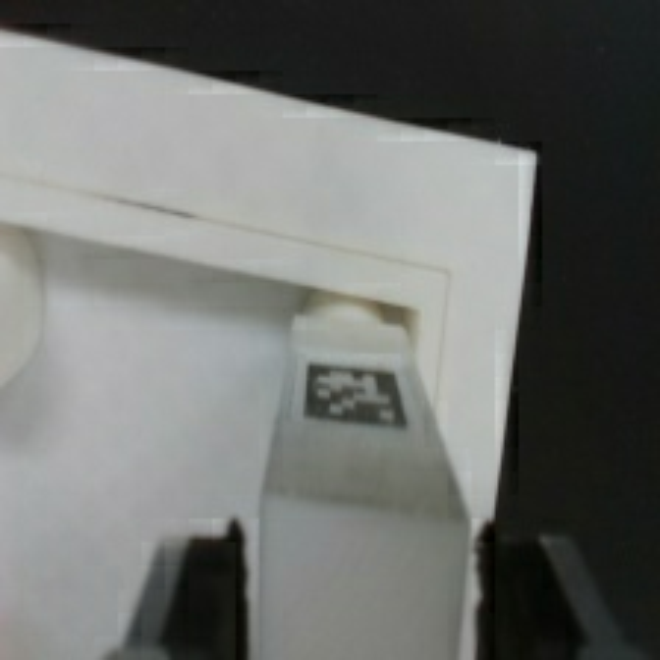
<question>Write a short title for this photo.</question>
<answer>Tagged white part in a frame corner</answer>
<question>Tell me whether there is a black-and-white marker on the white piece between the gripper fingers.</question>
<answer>Yes, the white piece has a black-and-white square marker on it.</answer>
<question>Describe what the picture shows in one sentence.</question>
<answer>A white piece with a black-and-white square marker sits between dark gripper fingers at the inside corner of a white frame, with a black area behind it.</answer>
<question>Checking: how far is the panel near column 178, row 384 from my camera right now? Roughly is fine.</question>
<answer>Approx. 16 cm.</answer>
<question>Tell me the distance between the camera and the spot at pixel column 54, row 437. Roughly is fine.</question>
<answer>Approx. 16 cm.</answer>
